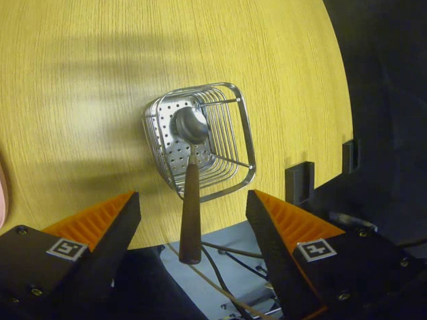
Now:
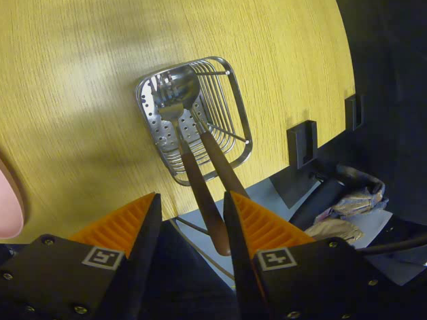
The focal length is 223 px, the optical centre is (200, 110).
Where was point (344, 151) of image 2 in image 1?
[336, 201]
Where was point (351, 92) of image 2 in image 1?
[349, 137]
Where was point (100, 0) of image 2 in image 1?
[126, 24]
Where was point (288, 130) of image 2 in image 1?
[287, 169]
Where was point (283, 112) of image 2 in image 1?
[283, 152]
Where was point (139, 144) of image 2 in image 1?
[141, 161]
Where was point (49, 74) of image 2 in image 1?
[65, 83]
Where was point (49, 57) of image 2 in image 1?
[69, 67]
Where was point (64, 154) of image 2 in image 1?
[63, 163]
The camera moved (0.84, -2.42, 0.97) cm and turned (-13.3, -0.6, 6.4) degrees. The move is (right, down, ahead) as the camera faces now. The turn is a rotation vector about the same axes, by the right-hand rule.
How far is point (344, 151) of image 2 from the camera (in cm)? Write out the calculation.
Match in image 1: (336, 201)
Lens distortion: too large to triangulate
Depth by eye ≈ 97.2 cm
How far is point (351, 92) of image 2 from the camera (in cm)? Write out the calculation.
Match in image 1: (349, 137)
Lens distortion: too large to triangulate
Depth by eye ≈ 42.4 cm
